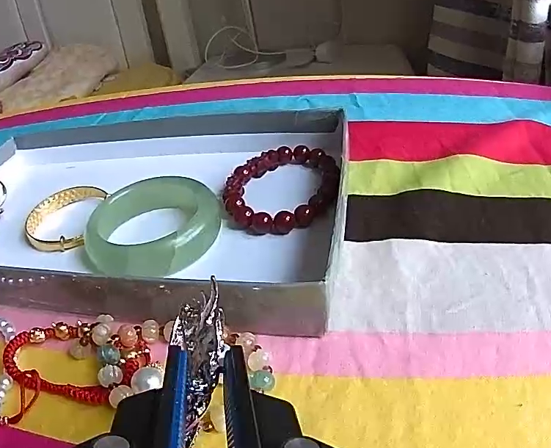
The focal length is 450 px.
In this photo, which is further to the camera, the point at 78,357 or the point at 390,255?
the point at 390,255

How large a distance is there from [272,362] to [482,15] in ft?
2.506

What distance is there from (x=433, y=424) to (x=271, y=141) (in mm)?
223

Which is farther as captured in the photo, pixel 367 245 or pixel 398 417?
pixel 367 245

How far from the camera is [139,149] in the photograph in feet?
1.116

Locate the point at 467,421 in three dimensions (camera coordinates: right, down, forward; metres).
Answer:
(0.074, 0.071, 0.147)

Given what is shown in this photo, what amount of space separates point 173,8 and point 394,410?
113.6 centimetres

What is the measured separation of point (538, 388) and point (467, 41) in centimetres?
73.7

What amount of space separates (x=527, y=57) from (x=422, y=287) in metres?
0.505

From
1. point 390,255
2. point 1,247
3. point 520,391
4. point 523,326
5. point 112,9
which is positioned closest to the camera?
point 520,391

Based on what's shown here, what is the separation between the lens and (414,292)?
202 mm

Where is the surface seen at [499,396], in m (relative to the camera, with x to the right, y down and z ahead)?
(0.090, 0.064, 0.153)

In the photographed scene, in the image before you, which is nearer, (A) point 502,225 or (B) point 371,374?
(B) point 371,374

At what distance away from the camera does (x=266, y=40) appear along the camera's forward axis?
111.6cm

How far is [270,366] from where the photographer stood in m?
0.175

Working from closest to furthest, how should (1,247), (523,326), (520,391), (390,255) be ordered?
(520,391)
(523,326)
(390,255)
(1,247)

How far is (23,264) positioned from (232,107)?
0.794 feet

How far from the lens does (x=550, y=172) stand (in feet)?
0.899

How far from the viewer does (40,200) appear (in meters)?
0.304

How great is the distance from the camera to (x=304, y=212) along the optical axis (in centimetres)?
24.2

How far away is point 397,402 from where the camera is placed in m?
0.158

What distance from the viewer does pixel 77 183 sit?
316 mm

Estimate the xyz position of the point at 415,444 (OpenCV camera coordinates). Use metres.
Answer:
(0.053, 0.077, 0.142)
